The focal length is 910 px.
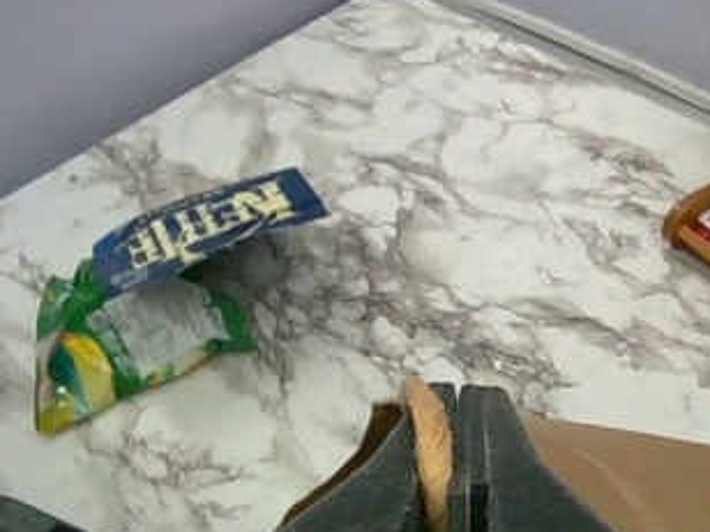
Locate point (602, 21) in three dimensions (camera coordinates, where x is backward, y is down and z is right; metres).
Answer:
(-0.836, -0.231, 0.234)

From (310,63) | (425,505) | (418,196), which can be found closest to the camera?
(425,505)

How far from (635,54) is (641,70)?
0.02 meters

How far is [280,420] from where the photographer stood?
0.62m

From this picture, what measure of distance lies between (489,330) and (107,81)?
0.47m

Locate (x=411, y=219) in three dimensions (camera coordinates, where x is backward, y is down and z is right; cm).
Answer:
(-73.0, -3.7, 4.7)

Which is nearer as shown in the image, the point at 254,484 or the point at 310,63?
the point at 254,484

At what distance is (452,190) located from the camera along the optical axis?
0.75 meters

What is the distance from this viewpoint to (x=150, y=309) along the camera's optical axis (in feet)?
2.16

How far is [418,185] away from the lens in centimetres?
75.8

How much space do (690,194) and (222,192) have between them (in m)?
0.33

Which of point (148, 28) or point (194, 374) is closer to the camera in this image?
point (194, 374)

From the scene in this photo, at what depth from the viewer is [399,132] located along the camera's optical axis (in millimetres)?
811

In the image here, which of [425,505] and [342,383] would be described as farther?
[342,383]

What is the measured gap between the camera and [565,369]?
1.961 ft

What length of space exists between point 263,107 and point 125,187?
147mm

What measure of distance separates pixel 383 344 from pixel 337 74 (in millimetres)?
346

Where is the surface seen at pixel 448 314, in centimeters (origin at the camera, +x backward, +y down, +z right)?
(-65.4, 3.5, 6.8)

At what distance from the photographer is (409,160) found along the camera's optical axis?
0.78 m

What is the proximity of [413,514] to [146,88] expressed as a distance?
88.2 cm

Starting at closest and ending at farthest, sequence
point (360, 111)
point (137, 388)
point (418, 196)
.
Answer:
point (137, 388) → point (418, 196) → point (360, 111)

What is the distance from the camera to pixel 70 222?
2.651 feet

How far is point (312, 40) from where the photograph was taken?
3.098 feet
